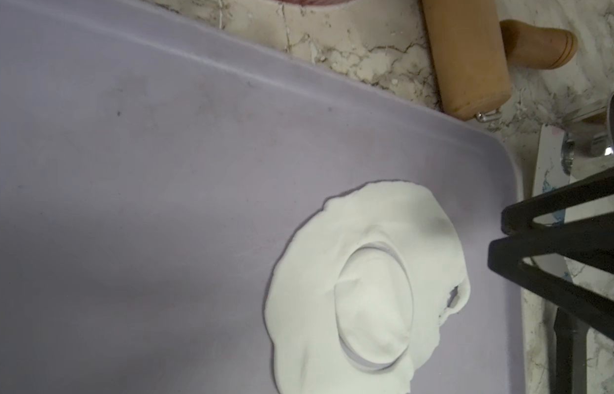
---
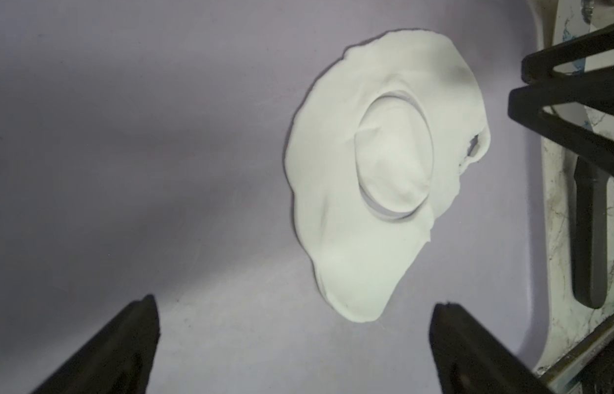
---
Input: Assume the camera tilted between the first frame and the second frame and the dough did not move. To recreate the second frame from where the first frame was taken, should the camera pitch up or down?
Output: Down
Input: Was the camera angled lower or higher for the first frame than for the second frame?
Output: Higher
